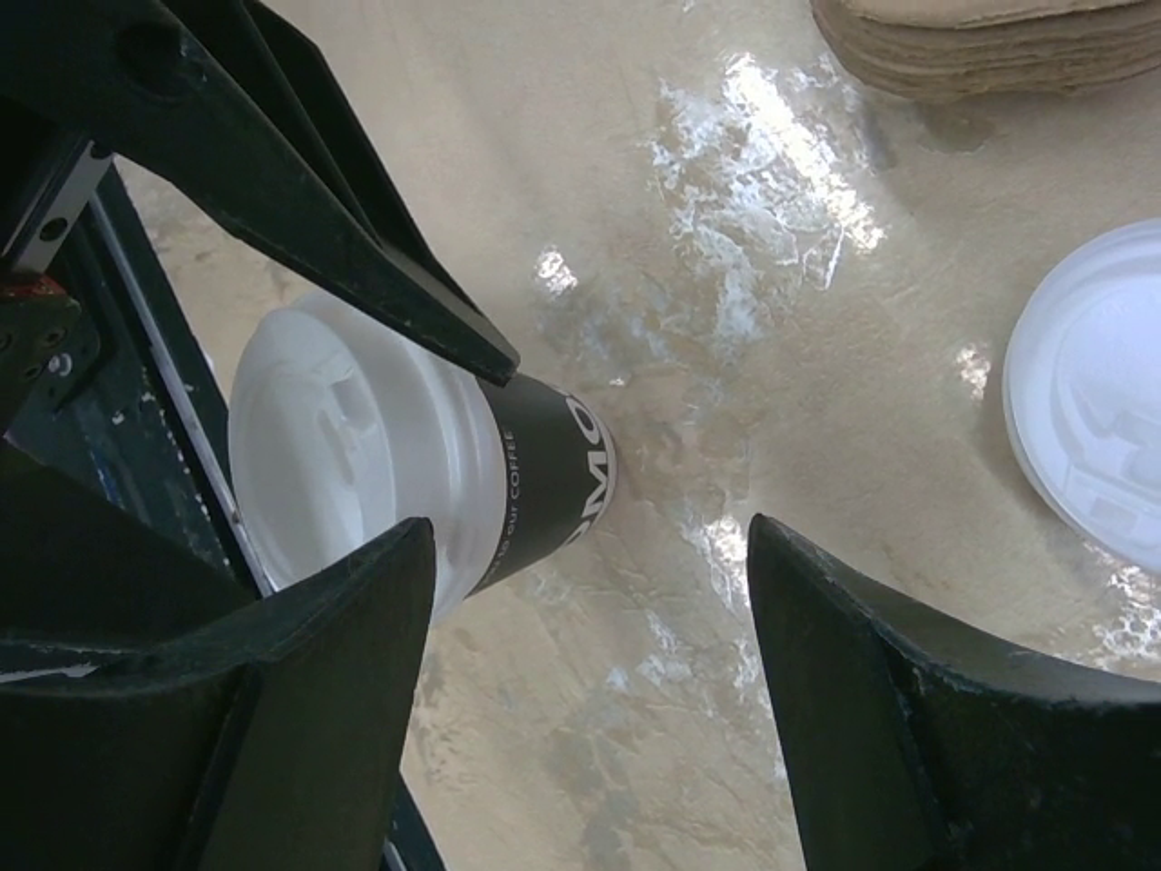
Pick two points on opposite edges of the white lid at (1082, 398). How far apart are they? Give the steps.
True span ≈ 7.4 cm
Edge pixels: (1082, 247), (1082, 530)
Span in pixels = 530 - 247 = 283 px
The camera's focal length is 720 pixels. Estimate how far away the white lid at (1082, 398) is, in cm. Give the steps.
Distance from the camera = focal length · true span / span in pixels = 720 · 7.4 / 283 = 18.8 cm
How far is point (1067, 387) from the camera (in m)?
0.187
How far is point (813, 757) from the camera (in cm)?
10.4
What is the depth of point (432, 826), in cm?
31.9
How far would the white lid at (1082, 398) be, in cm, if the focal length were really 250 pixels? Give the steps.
Distance from the camera = focal length · true span / span in pixels = 250 · 7.4 / 283 = 6.5 cm
